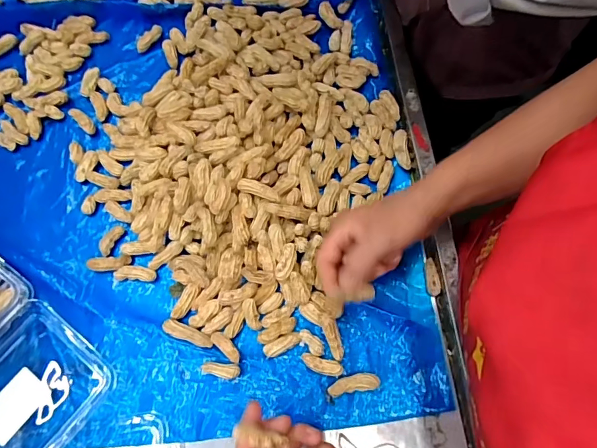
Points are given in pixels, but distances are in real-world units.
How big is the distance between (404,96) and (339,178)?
12.1 cm

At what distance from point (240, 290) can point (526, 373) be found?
0.28 meters

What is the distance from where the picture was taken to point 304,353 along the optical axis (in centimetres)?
42.7

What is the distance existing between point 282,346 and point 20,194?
1.168 ft

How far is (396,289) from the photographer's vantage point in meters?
0.46

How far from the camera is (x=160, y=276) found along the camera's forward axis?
46.7 cm

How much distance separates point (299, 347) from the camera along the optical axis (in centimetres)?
43.5

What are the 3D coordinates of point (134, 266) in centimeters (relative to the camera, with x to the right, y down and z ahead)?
(-17.7, 4.6, 46.1)

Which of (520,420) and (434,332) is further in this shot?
(434,332)

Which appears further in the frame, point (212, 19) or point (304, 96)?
point (212, 19)

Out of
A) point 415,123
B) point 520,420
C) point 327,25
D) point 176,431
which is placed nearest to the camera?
point 520,420

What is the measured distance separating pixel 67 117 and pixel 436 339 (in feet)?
1.65

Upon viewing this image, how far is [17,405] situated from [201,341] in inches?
7.23

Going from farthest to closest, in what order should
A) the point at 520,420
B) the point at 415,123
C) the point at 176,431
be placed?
the point at 415,123 → the point at 176,431 → the point at 520,420

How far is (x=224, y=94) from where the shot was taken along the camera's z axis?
0.51 metres

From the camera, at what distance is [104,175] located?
499 mm

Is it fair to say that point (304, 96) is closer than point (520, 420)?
No

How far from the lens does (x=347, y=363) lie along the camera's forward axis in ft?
1.42

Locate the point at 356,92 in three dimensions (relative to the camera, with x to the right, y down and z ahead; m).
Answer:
(0.070, -0.158, 0.515)

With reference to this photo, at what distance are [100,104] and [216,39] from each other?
16.7 centimetres

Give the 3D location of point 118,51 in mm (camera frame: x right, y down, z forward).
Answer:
(-234, -224, 556)

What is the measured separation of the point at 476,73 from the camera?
52.6 centimetres

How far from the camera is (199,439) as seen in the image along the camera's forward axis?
16.07 inches
